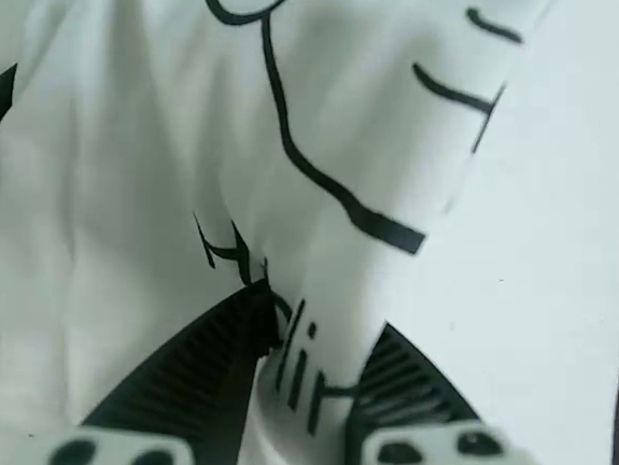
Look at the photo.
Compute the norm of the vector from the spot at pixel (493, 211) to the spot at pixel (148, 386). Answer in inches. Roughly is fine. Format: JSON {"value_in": 10}
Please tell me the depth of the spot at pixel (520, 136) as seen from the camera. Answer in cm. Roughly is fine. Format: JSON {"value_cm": 30}
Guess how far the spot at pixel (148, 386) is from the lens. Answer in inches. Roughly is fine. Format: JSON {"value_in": 3}
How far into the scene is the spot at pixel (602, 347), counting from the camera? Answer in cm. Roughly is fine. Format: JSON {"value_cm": 33}
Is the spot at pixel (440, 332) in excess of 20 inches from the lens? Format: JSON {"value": false}
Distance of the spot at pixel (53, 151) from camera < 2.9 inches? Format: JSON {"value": false}
